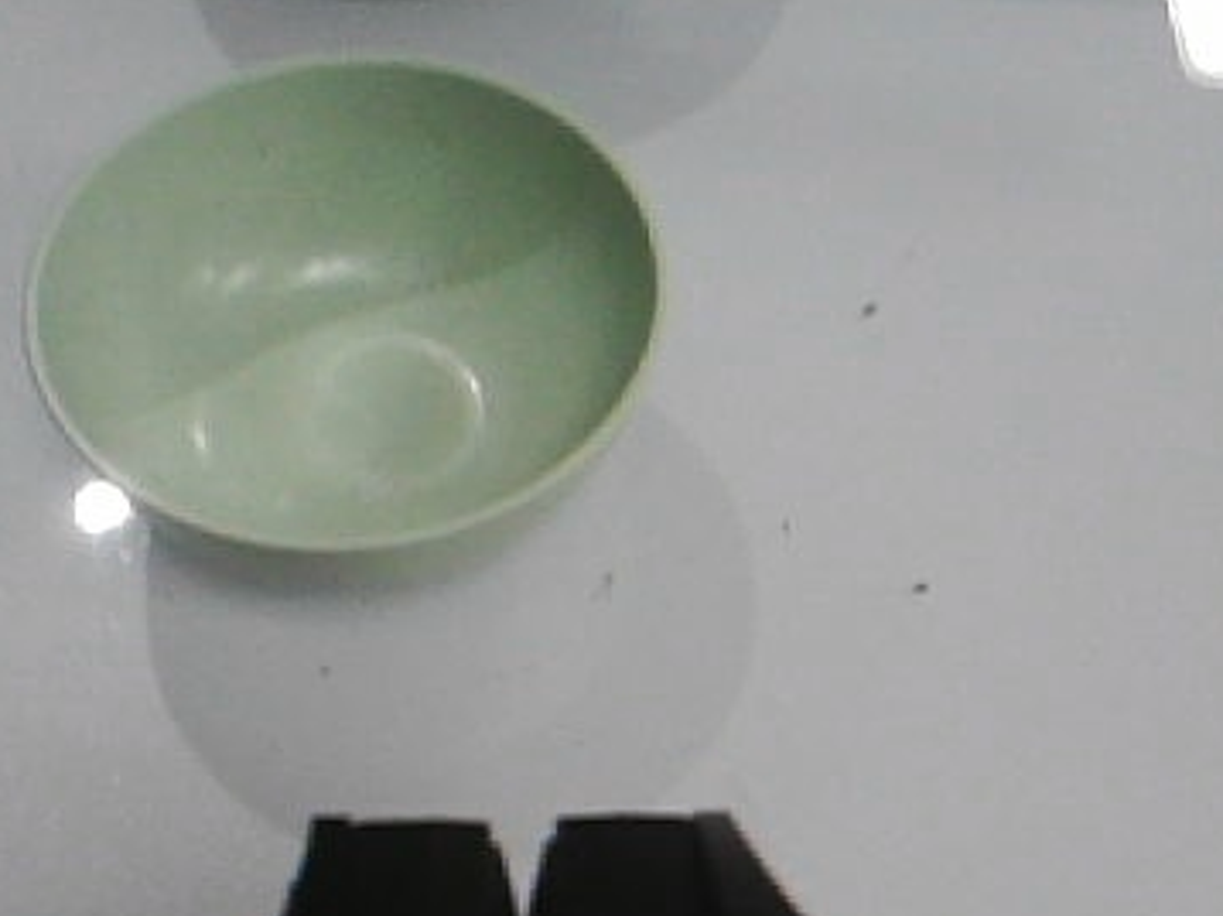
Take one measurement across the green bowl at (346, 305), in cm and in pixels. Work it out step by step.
Real size ≈ 13.3 cm
Edges: (32, 307), (657, 307)
Size in pixels = 657 - 32 = 625 px
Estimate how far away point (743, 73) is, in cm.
46.5
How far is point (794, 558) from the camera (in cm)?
37.7
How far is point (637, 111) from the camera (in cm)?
45.8
